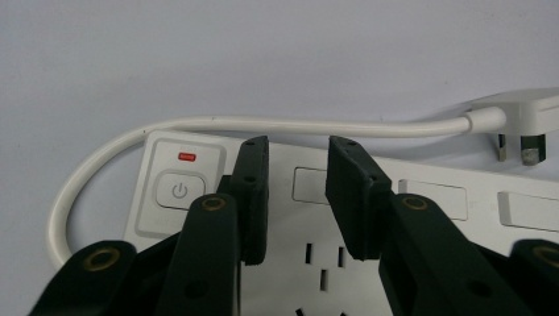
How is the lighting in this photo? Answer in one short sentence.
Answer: The lighting is soft and a little dim, with no harsh shadows.
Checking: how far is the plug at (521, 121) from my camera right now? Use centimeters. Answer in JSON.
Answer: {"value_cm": 12.7}
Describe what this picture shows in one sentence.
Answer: A dark two-fingered gripper is held over a white power strip with a power button, sockets and a white cord ending in a plug, all on a pale surface.
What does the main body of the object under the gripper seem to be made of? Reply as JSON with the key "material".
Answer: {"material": "plastic"}
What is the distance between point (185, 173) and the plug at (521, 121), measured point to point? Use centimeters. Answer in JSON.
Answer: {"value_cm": 14.8}
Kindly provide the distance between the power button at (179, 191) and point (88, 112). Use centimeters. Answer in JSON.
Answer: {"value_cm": 7.5}
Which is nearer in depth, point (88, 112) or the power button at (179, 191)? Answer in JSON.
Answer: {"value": "power button at (179, 191)"}
